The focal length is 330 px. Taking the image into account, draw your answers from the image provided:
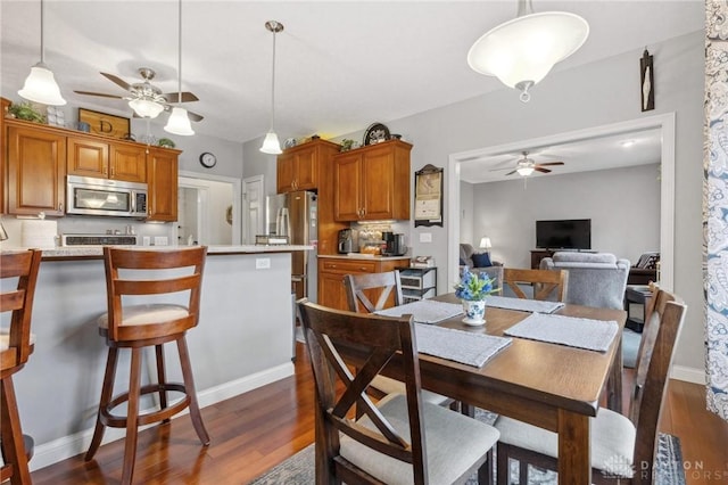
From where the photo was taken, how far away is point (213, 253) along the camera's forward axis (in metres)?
2.11

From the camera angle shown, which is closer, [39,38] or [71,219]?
[39,38]

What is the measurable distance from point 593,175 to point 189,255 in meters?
8.28

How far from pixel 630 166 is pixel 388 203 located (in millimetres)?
5928

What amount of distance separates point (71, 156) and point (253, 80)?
2.23 metres

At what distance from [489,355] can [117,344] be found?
1.60 meters

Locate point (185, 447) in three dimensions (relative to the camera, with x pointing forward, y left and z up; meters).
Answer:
(1.80, 0.96, -1.11)

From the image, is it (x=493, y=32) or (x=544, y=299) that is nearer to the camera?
(x=493, y=32)

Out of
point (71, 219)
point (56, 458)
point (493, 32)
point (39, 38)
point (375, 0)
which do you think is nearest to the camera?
point (493, 32)

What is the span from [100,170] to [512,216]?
26.9ft

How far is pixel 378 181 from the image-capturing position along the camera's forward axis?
4.19 m

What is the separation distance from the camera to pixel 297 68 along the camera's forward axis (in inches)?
124

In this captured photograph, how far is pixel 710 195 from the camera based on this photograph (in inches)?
74.9

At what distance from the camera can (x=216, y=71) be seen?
10.5 ft

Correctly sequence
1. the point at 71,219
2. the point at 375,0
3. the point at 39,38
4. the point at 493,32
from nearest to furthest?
the point at 493,32, the point at 375,0, the point at 39,38, the point at 71,219

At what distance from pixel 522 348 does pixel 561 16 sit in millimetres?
1233

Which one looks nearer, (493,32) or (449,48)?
(493,32)

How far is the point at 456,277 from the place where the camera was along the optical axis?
3803mm

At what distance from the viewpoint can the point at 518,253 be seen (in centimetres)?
835

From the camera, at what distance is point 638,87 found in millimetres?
2756

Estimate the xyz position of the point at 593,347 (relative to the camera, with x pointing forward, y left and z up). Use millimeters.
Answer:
(1107, -760, -349)

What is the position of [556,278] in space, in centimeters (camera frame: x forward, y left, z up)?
(209, -120, -22)

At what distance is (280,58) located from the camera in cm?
297
